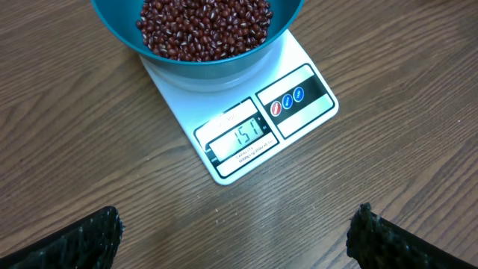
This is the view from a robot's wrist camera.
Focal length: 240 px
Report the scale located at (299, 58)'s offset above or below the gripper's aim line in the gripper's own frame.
up 0.032 meters
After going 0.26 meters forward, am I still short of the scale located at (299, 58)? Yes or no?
no
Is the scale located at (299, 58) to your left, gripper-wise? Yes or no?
no
